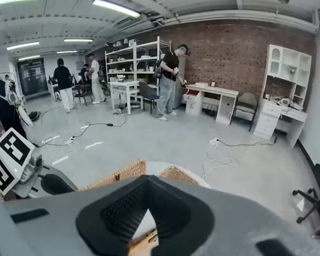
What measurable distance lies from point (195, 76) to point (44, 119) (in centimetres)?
454.8

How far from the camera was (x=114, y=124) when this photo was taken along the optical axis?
2294mm

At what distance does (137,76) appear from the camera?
12.131ft

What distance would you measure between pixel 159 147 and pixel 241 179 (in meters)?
1.166

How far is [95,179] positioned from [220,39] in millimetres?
3706

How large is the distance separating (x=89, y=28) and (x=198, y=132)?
5157 millimetres

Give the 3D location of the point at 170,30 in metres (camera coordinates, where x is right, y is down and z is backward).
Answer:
(0.384, -2.944, -2.787)

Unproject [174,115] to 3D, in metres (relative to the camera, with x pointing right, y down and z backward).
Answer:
(0.360, -0.309, -2.831)

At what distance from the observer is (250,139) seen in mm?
1952

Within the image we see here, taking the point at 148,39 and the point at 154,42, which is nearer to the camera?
the point at 154,42

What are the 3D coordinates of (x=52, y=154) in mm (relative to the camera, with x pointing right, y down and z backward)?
(-1610, 437, -1282)

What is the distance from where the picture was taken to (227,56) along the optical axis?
7.572ft

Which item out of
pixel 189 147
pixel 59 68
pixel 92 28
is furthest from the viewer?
pixel 92 28

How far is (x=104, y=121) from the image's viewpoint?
241.6cm

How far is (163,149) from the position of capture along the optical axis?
1.655m

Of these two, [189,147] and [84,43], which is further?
[84,43]

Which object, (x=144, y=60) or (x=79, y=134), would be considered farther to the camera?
(x=144, y=60)

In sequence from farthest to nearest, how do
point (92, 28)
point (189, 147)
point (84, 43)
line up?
point (84, 43), point (92, 28), point (189, 147)

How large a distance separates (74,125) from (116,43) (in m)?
3.585

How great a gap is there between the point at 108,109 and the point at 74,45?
522.0 cm

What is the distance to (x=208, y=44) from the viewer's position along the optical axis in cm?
243.3

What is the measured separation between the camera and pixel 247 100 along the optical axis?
232.5cm

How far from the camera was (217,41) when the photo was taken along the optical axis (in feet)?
7.407
